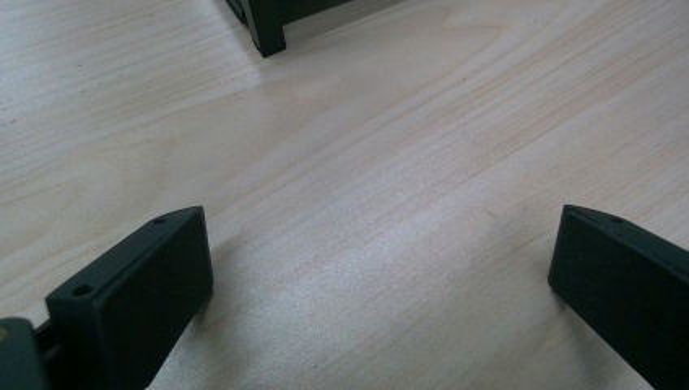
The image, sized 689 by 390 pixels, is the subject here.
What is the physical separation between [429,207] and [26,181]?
4.31 inches

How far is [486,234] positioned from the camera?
89 mm

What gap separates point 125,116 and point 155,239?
63 millimetres

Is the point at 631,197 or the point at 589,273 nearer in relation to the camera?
the point at 589,273

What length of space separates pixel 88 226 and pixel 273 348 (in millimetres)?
58

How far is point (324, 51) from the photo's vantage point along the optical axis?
0.119 metres

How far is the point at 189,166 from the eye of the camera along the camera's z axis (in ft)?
0.322

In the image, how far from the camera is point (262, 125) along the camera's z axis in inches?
4.11

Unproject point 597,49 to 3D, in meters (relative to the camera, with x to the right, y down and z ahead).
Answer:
(0.087, -0.050, 0.120)

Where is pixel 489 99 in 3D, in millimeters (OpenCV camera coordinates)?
(45, -30, 109)

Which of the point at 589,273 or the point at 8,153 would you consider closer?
the point at 589,273

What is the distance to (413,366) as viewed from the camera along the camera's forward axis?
0.075 metres

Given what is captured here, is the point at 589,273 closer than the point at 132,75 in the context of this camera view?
Yes

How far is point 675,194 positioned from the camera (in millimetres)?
95

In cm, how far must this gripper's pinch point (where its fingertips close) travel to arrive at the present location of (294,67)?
5.6

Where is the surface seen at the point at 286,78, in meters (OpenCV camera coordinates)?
(-0.019, -0.037, 0.113)

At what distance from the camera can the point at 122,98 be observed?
10.9 centimetres

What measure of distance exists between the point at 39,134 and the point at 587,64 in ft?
0.569

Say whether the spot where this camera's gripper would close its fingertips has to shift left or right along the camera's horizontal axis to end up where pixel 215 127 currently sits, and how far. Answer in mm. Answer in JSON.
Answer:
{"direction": "left", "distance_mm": 48}

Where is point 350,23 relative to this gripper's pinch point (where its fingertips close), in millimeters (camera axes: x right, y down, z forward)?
(-8, -69, 12)

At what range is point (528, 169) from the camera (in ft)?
0.321

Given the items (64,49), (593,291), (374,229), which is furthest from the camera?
(64,49)

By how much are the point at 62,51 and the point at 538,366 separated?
16.8cm

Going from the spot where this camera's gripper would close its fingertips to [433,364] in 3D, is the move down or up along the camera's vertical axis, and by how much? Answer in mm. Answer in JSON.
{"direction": "down", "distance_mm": 29}

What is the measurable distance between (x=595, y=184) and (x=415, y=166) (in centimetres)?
4.9

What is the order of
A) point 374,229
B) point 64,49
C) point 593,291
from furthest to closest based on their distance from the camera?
point 64,49, point 374,229, point 593,291

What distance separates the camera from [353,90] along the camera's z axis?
0.111 metres
